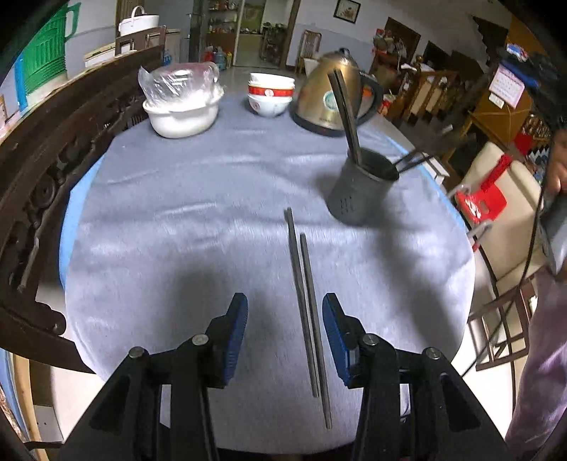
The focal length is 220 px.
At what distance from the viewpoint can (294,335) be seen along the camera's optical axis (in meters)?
0.225

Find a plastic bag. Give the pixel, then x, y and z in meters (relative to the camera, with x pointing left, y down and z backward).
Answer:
[181, 101], at (0.193, -0.269, -0.315)

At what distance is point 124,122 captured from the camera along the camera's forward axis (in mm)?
434

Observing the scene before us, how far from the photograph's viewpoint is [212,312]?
0.222 metres

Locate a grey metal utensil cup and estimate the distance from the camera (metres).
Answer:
(358, 186), 0.270 metres

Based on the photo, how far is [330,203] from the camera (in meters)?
0.332

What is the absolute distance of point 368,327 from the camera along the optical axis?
0.243m

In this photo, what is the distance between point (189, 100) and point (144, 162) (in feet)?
0.479

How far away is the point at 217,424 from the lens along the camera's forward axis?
0.155 meters

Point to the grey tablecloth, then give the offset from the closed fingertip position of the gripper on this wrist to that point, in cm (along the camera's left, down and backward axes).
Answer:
[177, 220], offset (14.6, -6.7, -14.6)

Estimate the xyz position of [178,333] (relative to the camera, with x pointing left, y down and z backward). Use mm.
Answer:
(113, 96, -201)

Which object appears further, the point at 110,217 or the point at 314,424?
the point at 110,217

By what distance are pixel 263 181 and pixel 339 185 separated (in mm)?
126

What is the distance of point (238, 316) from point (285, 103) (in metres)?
0.532

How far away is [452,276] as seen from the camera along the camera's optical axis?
0.310m

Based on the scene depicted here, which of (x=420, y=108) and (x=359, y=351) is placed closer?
(x=359, y=351)

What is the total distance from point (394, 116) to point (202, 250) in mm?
3489

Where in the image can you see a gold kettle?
(331, 96)

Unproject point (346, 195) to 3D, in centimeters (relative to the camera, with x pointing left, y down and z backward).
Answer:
(-8.9, -6.7, -29.3)

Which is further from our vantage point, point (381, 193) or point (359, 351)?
point (381, 193)

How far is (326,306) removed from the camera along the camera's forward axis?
109mm

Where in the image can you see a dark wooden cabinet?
(39, 153)
